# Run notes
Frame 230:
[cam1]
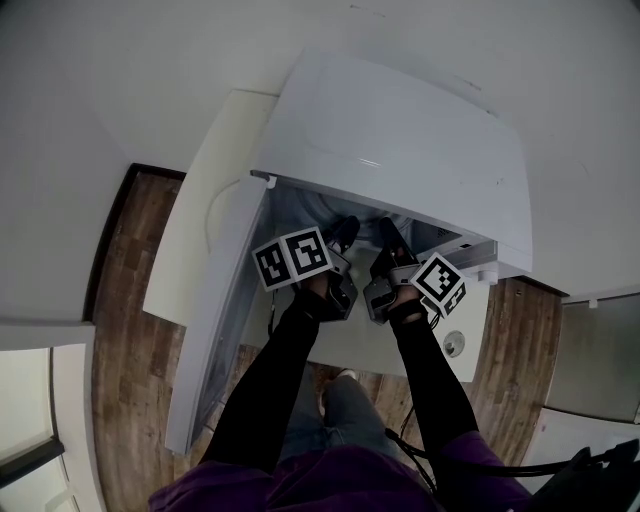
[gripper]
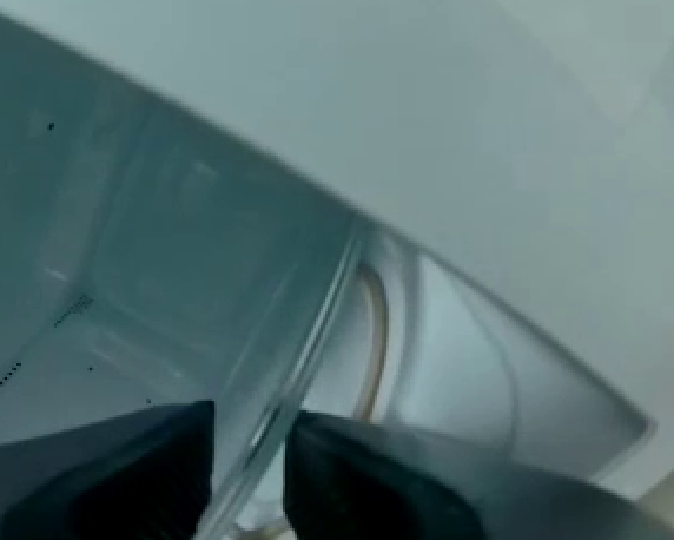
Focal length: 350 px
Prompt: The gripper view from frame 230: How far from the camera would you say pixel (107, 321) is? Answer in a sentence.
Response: That's 11.8 inches.

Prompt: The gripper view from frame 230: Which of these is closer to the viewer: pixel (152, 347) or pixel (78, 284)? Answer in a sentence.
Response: That's pixel (78, 284).

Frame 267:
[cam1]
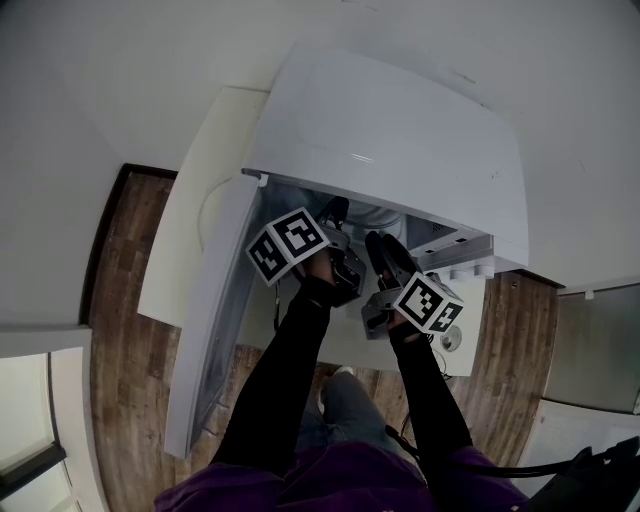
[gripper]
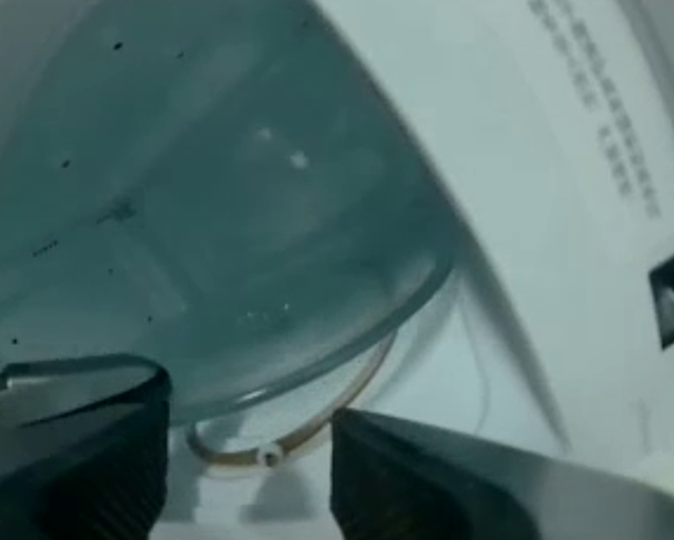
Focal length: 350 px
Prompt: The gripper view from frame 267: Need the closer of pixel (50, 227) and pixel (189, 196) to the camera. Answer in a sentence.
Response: Pixel (50, 227) is in front.

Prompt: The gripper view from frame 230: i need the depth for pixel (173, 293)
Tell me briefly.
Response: 11.9 inches or so.

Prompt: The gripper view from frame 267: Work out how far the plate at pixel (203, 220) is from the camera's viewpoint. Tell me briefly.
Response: Around 13.7 inches.

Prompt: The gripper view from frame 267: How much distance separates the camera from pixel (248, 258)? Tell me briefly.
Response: 14.3 inches from the camera.

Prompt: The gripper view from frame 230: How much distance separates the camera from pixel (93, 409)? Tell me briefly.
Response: 9.5 inches.

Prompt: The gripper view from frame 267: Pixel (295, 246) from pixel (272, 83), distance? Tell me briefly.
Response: Estimated: 6.1 inches.

